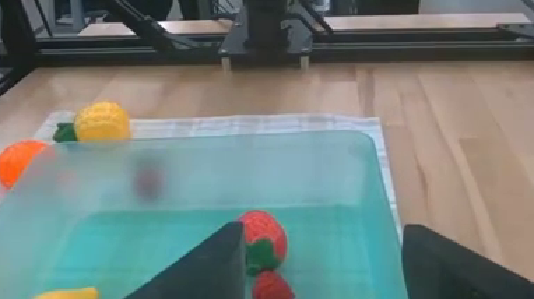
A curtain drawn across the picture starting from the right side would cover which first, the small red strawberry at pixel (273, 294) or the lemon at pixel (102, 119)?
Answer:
The small red strawberry.
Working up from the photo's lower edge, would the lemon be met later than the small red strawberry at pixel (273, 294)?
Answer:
Yes.
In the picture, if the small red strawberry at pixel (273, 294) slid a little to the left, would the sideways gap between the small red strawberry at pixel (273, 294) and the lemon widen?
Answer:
No.
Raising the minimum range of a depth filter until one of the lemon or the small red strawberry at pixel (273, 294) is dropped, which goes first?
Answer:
The small red strawberry.
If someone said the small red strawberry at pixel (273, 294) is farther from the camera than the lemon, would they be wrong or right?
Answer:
Wrong.
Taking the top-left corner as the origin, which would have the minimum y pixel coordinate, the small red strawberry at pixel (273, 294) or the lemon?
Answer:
The lemon.
